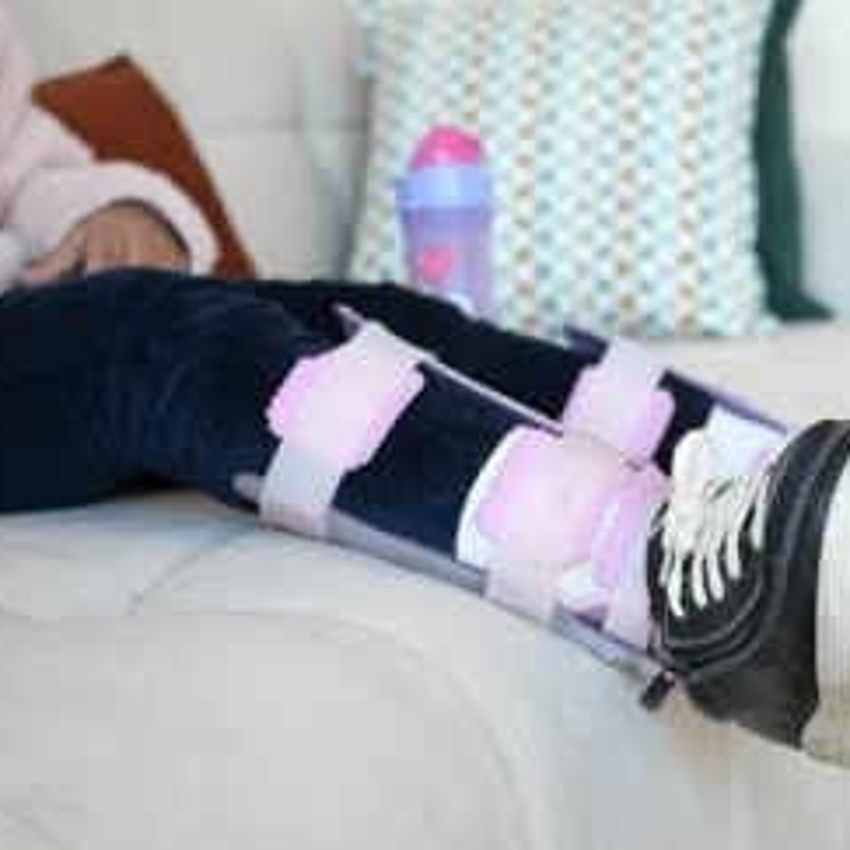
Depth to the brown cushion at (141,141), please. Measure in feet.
7.5 feet
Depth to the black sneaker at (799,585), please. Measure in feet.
5.0 feet
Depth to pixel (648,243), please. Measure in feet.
8.1 feet
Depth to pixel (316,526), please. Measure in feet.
5.4 feet
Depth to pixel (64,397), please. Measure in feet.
5.6 feet
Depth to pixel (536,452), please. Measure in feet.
5.3 feet
